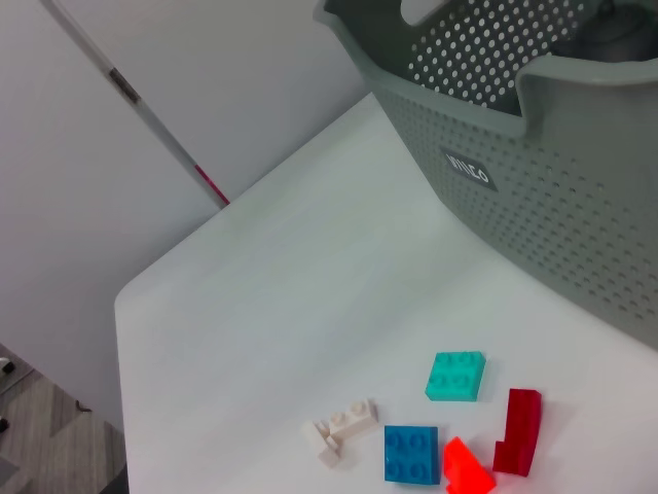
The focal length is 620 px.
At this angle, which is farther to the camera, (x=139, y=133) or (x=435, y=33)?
(x=139, y=133)

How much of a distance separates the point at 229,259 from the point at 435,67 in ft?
1.015

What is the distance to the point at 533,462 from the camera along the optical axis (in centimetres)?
32.9

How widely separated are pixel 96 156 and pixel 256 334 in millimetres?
348

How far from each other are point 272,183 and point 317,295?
0.870 feet

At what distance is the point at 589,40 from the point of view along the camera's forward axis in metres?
0.490

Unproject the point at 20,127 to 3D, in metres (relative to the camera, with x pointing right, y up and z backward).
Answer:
(-0.357, 0.141, -0.714)

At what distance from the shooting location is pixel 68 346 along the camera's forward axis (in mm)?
869

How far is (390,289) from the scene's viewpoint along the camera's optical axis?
1.629ft

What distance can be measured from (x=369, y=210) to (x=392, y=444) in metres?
0.280

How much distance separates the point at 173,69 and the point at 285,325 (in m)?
0.367

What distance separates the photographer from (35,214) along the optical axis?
0.768m

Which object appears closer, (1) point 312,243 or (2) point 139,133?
(1) point 312,243

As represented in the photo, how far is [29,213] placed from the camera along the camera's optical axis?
0.766 m

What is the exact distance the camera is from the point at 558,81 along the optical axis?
211 millimetres

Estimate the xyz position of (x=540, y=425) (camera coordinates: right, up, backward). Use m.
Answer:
(0.112, -0.095, -0.342)

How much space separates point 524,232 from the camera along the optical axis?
1.166 feet

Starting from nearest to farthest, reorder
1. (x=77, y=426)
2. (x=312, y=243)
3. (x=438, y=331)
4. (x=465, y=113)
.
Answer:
(x=465, y=113)
(x=438, y=331)
(x=312, y=243)
(x=77, y=426)

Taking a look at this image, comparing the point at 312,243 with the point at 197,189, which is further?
the point at 197,189

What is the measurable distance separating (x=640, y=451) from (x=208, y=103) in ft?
2.023

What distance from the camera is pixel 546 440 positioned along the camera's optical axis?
33.4 centimetres

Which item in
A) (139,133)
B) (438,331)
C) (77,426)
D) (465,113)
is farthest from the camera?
(77,426)

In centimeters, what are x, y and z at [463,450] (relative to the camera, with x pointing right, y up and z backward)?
(6.7, -10.4, -32.7)
